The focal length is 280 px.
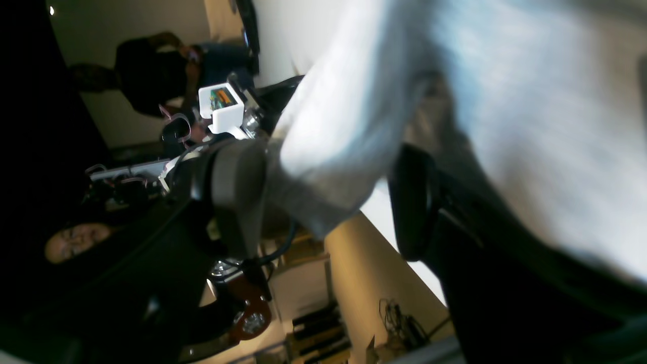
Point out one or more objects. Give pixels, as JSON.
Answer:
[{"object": "T-shirt", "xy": [343, 127]}]

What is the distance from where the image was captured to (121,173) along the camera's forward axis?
828 mm

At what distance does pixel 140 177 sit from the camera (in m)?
0.837
